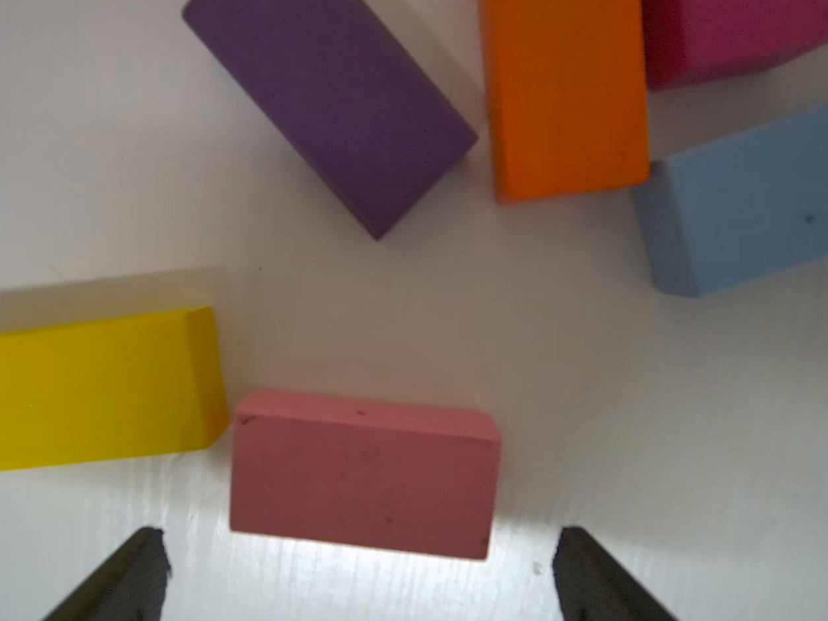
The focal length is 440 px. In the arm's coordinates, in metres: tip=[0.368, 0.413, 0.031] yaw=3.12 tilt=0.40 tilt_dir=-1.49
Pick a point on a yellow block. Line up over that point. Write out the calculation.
Yellow block: at (79, 390)
Going straight down, the gripper lands at: (355, 544)
Gap right in the picture ≈ -0.063 m
Gap up in the picture ≈ 0.033 m
Picture right, in the arm's axes = (cos(yaw), sin(yaw)) = (cos(3.12), sin(3.12)) = (-1.000, 0.022)
Picture up, in the arm's axes = (-sin(yaw), cos(yaw)) = (-0.022, -1.000)
Move = gap right * picture right + gap up * picture up = -0.063 * (-1.000, 0.022) + 0.033 * (-0.022, -1.000) = (0.062, -0.034) m
New position = tip + move = (0.368, 0.413) + (0.062, -0.034) = (0.430, 0.379) m
Length of the move = sqrt(0.062^2 + (-0.034)^2) = 0.071 m
Lined up before moving (within 0.02 m)? 0.071 >= 0.02, so no
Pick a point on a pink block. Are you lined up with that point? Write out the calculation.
Pink block: at (362, 473)
Going straight down, the gripper lands at: (355, 544)
Gap right in the picture ≈ 0.002 m
Gap up in the picture ≈ 0.016 m
Picture right, in the arm's axes = (cos(yaw), sin(yaw)) = (cos(3.12), sin(3.12)) = (-1.000, 0.022)
Picture up, in the arm's axes = (-sin(yaw), cos(yaw)) = (-0.022, -1.000)
Move = gap right * picture right + gap up * picture up = 0.002 * (-1.000, 0.022) + 0.016 * (-0.022, -1.000) = (-0.002, -0.016) m
New position = tip + move = (0.368, 0.413) + (-0.002, -0.016) = (0.366, 0.397) m
Length of the move = sqrt((-0.002)^2 + (-0.016)^2) = 0.016 m
Lined up (within 0.02 m)? 0.016 < 0.02, so yes
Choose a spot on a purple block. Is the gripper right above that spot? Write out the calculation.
Purple block: at (329, 72)
Going straight down, the gripper lands at: (355, 544)
Gap right in the picture ≈ -0.006 m
Gap up in the picture ≈ 0.096 m
Picture right, in the arm's axes = (cos(yaw), sin(yaw)) = (cos(3.12), sin(3.12)) = (-1.000, 0.022)
Picture up, in the arm's axes = (-sin(yaw), cos(yaw)) = (-0.022, -1.000)
Move = gap right * picture right + gap up * picture up = -0.006 * (-1.000, 0.022) + 0.096 * (-0.022, -1.000) = (0.004, -0.096) m
New position = tip + move = (0.368, 0.413) + (0.004, -0.096) = (0.372, 0.317) m
Length of the move = sqrt(0.004^2 + (-0.096)^2) = 0.096 m
Lined up (within 0.02 m)? 0.096 >= 0.02, so no
